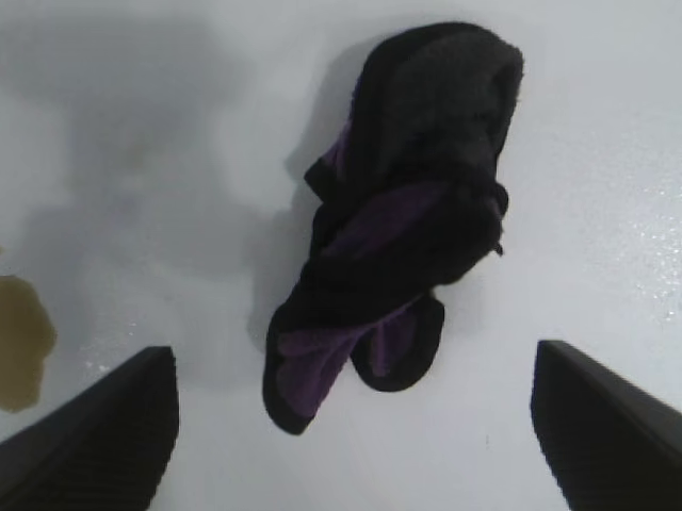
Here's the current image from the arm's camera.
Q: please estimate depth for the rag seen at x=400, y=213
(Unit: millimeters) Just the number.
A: 149
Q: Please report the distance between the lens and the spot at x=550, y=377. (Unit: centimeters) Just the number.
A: 11.2
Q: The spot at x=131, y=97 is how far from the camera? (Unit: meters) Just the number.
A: 0.217
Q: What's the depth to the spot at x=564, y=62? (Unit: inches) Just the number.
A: 7.5
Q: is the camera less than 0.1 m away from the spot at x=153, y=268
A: no
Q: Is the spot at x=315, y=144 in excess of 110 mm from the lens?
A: yes
